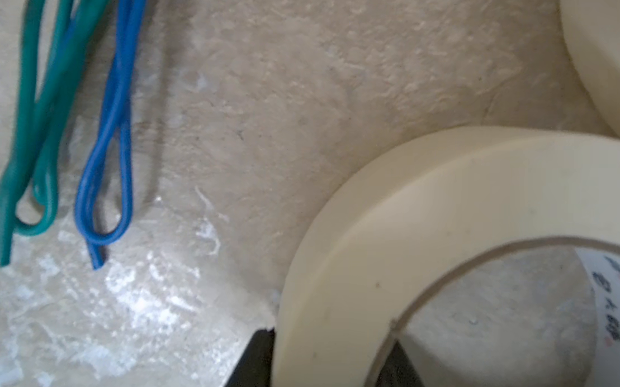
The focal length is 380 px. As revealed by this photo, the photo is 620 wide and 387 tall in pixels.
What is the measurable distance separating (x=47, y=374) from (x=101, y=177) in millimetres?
60

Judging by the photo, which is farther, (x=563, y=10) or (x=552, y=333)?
(x=552, y=333)

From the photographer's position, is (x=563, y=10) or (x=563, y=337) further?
(x=563, y=337)

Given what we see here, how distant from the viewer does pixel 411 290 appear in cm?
7.3

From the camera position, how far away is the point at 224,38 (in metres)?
0.10

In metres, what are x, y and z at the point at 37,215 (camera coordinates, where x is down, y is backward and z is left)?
(0.005, -0.111, 0.076)

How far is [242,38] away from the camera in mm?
100

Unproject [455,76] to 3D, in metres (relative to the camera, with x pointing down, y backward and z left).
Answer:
(-0.031, -0.102, -0.041)

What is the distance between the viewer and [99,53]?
0.10 m

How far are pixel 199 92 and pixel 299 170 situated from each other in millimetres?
34

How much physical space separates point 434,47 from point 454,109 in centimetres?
1.8

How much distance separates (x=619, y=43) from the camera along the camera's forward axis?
0.266 ft

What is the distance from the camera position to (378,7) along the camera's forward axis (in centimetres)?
9.8

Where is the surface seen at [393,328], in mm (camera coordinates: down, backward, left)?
(23, -75, -16)

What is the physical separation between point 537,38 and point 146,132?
0.11 m

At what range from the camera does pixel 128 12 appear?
8.5 cm

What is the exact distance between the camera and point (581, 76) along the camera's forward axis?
99 millimetres

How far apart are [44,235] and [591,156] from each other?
13.7 cm

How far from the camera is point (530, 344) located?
0.384 ft

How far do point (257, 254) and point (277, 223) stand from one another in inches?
0.41
